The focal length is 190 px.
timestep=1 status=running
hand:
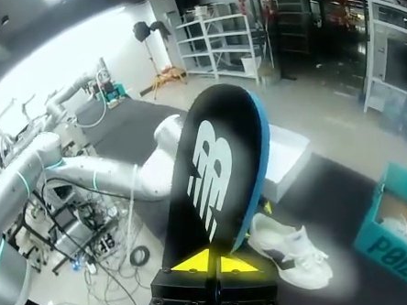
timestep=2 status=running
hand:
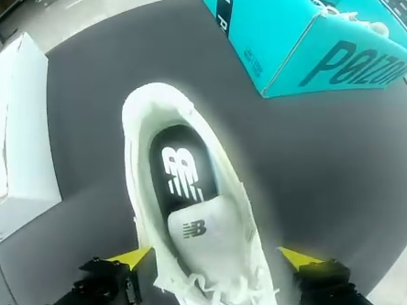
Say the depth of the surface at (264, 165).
Roughly 0.8 feet
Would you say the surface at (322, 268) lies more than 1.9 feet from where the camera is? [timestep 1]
No
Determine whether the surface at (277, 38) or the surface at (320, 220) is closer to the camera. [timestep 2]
The surface at (277, 38)
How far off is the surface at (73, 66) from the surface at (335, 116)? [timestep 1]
Roughly 16.1 feet
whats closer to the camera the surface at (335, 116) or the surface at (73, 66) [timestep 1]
The surface at (335, 116)
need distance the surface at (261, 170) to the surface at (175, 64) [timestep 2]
Roughly 0.6 feet
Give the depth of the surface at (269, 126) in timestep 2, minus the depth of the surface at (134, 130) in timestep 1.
-3.9 feet
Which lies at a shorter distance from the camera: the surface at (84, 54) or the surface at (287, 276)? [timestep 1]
The surface at (287, 276)
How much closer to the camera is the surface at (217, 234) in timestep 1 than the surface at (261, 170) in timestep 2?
0.4 feet
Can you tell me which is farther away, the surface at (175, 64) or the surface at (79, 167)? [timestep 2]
The surface at (175, 64)
